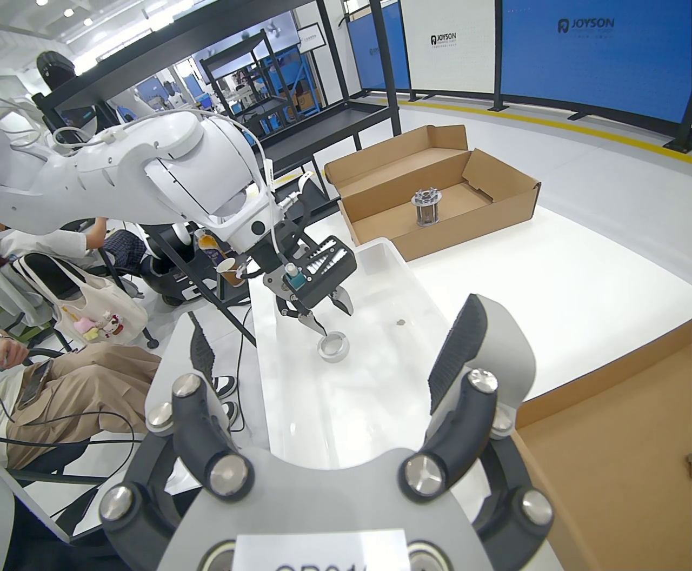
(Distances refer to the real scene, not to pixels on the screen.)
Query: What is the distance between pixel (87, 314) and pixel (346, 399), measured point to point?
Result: 1.215 m
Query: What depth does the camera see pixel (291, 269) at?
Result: 0.233 m
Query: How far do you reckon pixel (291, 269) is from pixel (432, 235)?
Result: 0.312 m
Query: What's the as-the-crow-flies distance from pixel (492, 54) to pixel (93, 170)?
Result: 2.947 m
